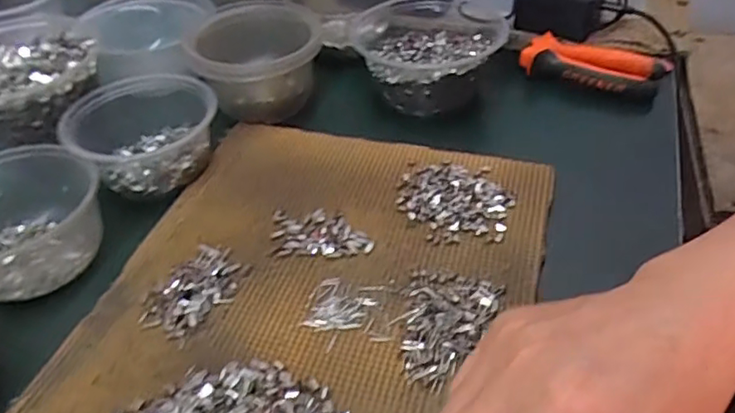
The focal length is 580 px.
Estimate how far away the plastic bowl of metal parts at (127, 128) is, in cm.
46.7
